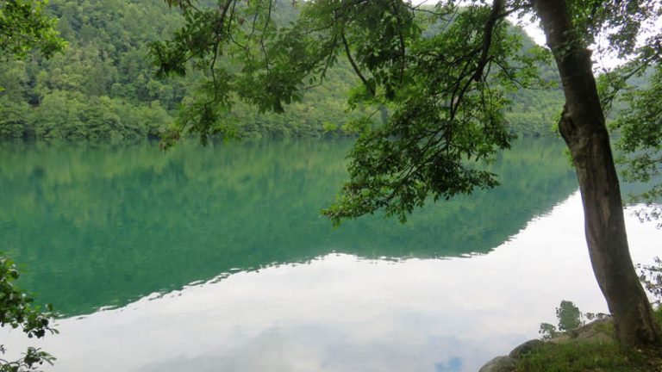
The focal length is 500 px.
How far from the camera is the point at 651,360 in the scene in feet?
15.8

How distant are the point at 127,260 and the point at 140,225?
18.9 feet

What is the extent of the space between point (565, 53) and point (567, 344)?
4065 mm

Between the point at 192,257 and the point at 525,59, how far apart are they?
548 inches

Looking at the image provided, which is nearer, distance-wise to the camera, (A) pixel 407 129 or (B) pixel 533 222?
(A) pixel 407 129

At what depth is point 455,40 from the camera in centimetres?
600

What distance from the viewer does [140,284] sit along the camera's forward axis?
567 inches

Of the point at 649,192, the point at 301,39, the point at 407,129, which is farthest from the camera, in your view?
the point at 649,192

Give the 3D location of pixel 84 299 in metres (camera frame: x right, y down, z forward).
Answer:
(-6.36, 2.92, 12.98)

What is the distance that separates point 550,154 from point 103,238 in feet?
198

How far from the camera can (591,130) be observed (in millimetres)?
4676

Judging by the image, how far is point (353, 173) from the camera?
228 inches

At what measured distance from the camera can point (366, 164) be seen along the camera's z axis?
224 inches

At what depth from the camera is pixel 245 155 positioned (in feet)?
182

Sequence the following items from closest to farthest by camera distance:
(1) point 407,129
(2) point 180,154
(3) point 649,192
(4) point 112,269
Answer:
(1) point 407,129, (3) point 649,192, (4) point 112,269, (2) point 180,154

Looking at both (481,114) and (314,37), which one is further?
(481,114)

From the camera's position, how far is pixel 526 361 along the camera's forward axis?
249 inches

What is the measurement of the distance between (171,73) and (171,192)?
28173mm

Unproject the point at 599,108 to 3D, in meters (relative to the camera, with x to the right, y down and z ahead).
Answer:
(2.53, -0.73, 4.75)

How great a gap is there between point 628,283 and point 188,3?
4755 mm

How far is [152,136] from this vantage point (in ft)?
257

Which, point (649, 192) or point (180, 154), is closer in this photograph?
point (649, 192)

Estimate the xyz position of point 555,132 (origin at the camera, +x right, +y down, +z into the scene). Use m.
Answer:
(4.17, -1.00, 9.37)
